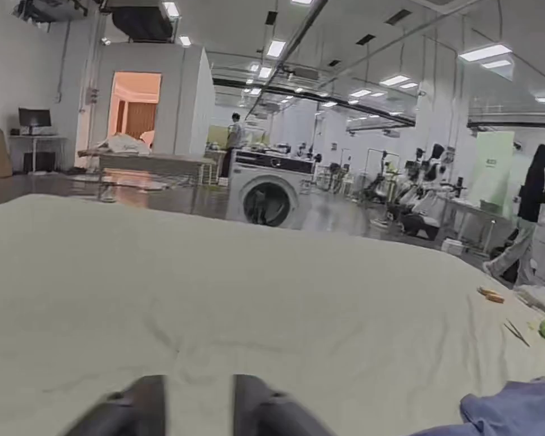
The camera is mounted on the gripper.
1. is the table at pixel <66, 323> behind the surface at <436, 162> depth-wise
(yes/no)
no
